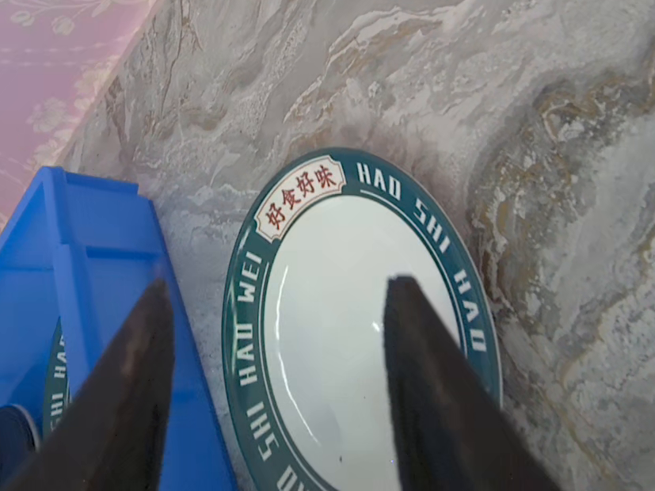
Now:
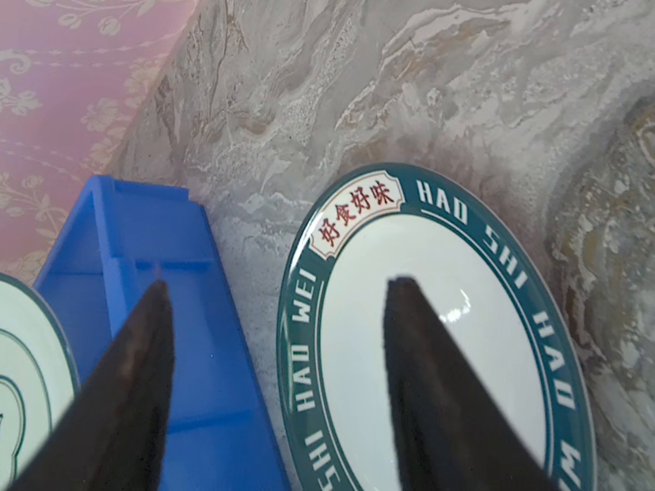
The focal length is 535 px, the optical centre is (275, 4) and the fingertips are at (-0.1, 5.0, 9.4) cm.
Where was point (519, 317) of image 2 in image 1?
[441, 277]
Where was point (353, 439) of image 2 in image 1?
[292, 408]
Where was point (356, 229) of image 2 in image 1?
[301, 211]
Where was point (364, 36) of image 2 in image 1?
[313, 35]
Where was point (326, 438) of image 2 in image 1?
[267, 408]
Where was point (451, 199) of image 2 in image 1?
[387, 178]
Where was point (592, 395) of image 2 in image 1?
[501, 341]
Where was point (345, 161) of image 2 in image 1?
[292, 151]
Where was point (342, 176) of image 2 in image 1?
[289, 163]
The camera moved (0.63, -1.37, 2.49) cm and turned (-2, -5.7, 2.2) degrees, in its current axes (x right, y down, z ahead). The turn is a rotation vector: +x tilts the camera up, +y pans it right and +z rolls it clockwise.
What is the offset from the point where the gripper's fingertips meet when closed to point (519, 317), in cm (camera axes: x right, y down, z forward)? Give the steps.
In image 1: (441, 277)
Lens distortion: small
With the camera's turn undone = (441, 277) rotated by (2, 5.7, -2.2) degrees = (508, 256)
Disparity in y = 256 - 317 = -61 px
Pixels from centre = 256 - 4 = 252 px
Depth = (focal length * move down - pixels from centre * move ahead) / disparity = (535 * (-1.37) - 252 * 2.49) / (-61) = (-732.95 - 627.48) / (-61) = -1360.43 / (-61) = 22.3 cm
Right of the camera ≈ 10.2 cm
Down from the camera ≈ 12.3 cm
Offset = (right, down, depth) - fingertips = (10.2, 12.3, 22.3) - (-0.1, 5.0, 9.4) = (10.3, 7.3, 12.9) cm
Between the fingers? no
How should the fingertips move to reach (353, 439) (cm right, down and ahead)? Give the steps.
In image 1: (292, 408)
Lens distortion: small
With the camera's turn undone = (292, 408) rotated by (2, 5.7, -2.2) degrees = (359, 381)
Disparity in y = 381 - 439 = -58 px
Pixels from centre = 381 - 4 = 377 px
Depth = (focal length * move down - pixels from centre * move ahead) / disparity = (535 * (-1.37) - 377 * 2.49) / (-58) = (-732.95 - 938.73) / (-58) = -1671.68 / (-58) = 28.8 cm
Right of the camera ≈ 4.2 cm
Down from the camera ≈ 22.0 cm
Offset = (right, down, depth) - fingertips = (4.2, 22.0, 28.8) - (-0.1, 5.0, 9.4) = (4.3, 17.0, 19.4) cm
Between the fingers? no
